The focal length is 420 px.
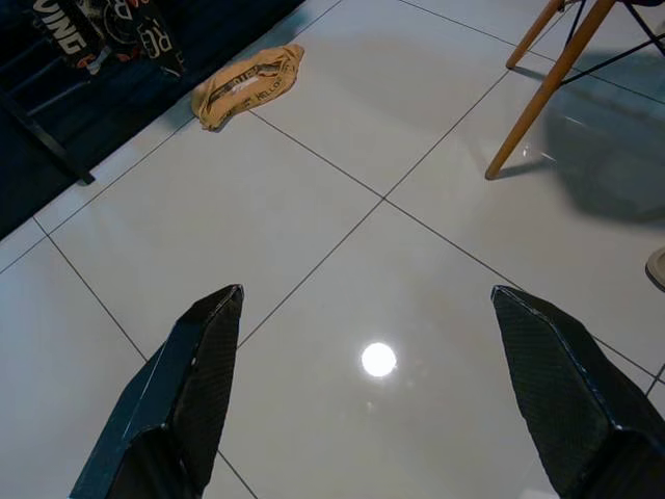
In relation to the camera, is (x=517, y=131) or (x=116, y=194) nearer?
(x=517, y=131)

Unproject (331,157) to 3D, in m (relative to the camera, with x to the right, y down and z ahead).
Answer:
(-0.008, -0.209, 1.003)

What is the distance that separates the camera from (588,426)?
0.070 meters

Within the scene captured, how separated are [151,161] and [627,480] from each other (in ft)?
3.774

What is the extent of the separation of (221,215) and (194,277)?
154 mm

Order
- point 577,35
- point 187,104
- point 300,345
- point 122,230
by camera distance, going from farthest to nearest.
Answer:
point 187,104, point 122,230, point 300,345, point 577,35

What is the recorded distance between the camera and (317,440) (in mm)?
726

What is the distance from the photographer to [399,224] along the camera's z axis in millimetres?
901

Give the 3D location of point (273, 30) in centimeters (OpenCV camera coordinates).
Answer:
(-18.6, -64.6, 126.4)

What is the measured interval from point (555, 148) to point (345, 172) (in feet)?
1.557

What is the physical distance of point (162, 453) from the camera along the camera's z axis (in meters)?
0.068

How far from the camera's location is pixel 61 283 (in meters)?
0.924

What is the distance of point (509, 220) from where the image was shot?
0.880m

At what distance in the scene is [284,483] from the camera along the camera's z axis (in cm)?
70.1

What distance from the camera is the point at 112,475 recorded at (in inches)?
2.43

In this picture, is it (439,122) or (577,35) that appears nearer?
(577,35)

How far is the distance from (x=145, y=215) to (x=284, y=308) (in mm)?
418

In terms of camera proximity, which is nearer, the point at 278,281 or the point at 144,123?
the point at 278,281

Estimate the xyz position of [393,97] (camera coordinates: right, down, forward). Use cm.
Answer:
(14.7, -37.7, 107.1)

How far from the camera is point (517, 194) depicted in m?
0.905

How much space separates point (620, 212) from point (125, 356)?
3.438ft

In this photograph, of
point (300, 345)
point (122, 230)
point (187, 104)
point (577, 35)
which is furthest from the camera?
point (187, 104)

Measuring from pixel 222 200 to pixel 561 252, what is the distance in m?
0.737
